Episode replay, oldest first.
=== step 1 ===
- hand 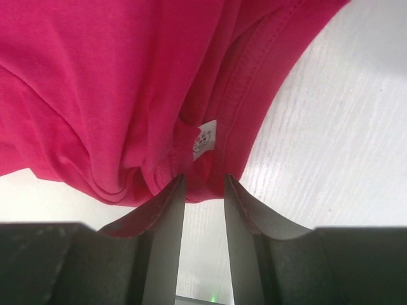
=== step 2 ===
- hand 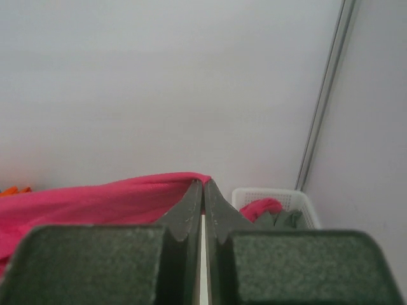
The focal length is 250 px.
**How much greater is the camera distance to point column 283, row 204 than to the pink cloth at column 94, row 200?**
74.9 centimeters

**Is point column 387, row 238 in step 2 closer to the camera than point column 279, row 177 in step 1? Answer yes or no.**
no

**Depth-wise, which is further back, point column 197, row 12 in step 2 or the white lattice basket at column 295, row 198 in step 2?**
the white lattice basket at column 295, row 198 in step 2

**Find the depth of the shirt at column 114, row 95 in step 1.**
12.3 centimeters

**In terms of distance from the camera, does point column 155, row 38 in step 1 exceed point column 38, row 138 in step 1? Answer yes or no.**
no

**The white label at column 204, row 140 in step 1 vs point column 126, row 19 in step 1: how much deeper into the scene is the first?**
4.9 centimeters

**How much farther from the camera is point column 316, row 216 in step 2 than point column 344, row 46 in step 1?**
65.9 centimeters

